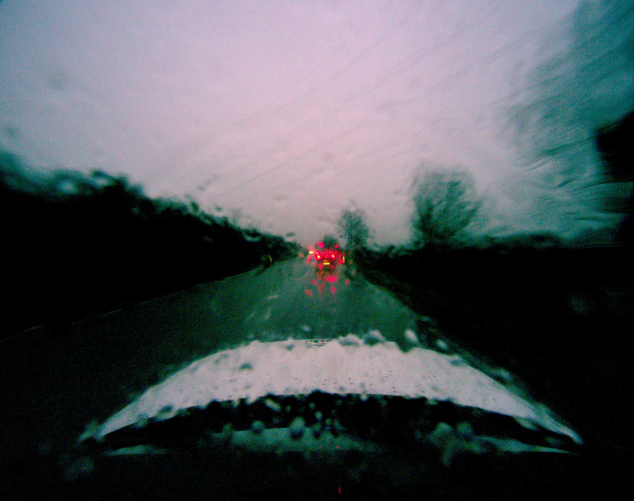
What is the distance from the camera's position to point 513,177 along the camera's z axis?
8.60m

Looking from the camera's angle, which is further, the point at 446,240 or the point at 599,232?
the point at 446,240

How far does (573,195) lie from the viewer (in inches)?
280

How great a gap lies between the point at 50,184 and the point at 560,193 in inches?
849

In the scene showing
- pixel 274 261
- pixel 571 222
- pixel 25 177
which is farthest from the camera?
pixel 274 261

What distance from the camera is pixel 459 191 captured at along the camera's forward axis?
14083mm

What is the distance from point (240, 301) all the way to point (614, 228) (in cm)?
996

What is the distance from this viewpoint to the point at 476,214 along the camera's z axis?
13.2 meters

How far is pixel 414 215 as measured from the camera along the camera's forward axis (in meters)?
16.6

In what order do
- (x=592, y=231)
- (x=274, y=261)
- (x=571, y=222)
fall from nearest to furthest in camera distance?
(x=592, y=231), (x=571, y=222), (x=274, y=261)

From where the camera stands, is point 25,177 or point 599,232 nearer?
point 599,232

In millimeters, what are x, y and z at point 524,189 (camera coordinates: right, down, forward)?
(6816, -1982, 7955)

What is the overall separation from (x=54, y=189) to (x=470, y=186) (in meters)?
23.8

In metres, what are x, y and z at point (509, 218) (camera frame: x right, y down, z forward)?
(7.70, -1.24, 9.69)

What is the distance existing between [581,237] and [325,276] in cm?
1432

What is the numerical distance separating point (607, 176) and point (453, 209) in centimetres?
851

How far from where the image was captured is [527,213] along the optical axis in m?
8.93

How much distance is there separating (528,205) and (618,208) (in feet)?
7.92

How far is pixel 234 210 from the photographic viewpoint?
1155 inches

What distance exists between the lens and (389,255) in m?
22.6

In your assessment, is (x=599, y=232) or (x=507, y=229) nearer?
(x=599, y=232)

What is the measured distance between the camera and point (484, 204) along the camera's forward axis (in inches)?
582

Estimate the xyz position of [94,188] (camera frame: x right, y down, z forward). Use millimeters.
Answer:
(-11952, -3165, 12498)
